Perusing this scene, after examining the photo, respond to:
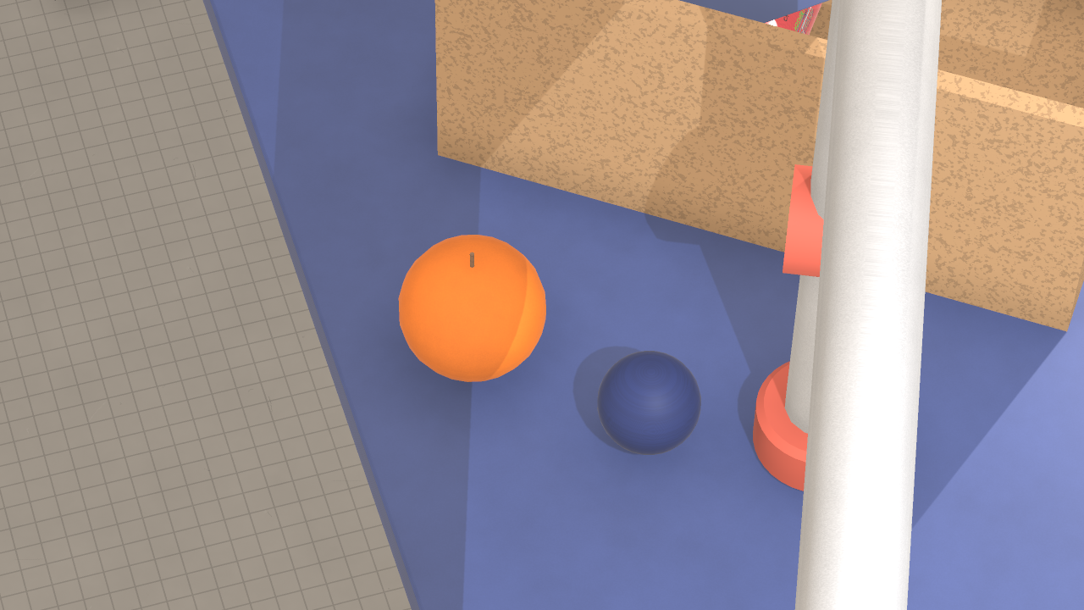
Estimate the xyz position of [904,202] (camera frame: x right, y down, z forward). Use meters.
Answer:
(0.148, -0.042, 1.380)

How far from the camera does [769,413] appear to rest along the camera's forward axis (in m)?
1.830

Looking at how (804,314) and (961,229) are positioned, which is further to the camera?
(961,229)

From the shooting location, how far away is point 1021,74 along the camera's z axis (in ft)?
6.648

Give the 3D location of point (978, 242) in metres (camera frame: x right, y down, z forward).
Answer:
(0.243, -0.035, 1.879)

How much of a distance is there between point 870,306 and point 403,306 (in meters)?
0.539

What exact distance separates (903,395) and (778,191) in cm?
57.2

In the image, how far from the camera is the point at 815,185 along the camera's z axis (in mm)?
1676

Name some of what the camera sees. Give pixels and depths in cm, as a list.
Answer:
- ball [649,402]: 181.3 cm

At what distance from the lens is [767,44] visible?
1.814m

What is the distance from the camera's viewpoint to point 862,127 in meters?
1.396

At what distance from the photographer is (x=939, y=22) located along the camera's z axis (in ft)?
4.723

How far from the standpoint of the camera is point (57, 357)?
2854 mm

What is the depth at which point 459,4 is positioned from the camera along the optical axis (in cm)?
187.6

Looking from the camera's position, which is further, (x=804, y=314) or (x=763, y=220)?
(x=763, y=220)

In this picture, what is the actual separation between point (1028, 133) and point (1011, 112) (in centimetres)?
1.7

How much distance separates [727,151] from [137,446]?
102.7 cm
